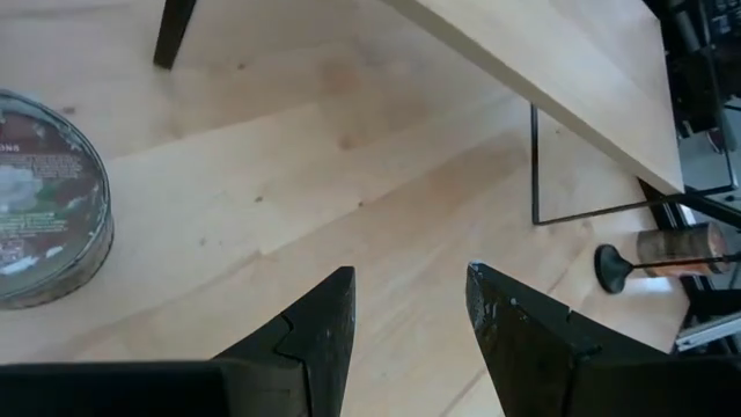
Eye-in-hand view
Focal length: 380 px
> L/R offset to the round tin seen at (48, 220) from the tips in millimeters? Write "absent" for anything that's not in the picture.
left 129
